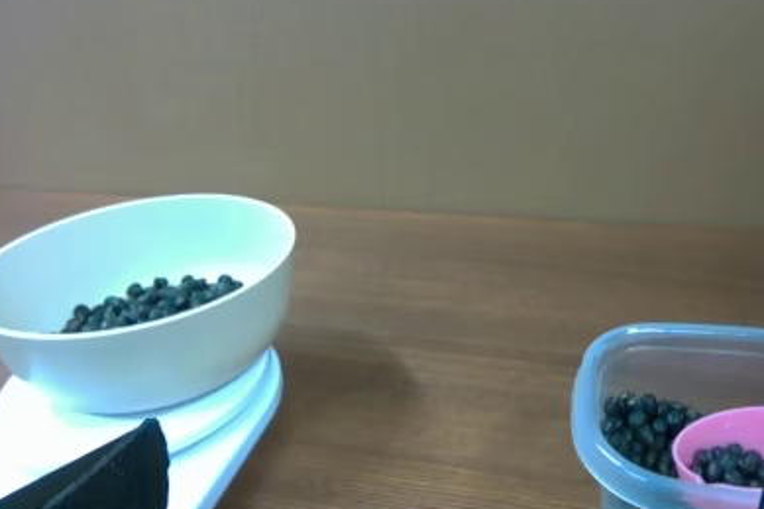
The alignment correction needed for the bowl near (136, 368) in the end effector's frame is 16.0 centimeters to the left and 11.0 centimeters down.
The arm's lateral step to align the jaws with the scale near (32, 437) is 22.7 centimeters to the left.
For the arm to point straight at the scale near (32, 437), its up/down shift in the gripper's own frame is 15.7 centimeters down.
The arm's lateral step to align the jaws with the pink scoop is 13.0 centimeters to the right.
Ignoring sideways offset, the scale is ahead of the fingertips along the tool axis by 17.4 centimeters.
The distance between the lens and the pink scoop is 30.3 centimeters.
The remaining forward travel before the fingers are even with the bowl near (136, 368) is 16.9 centimeters.
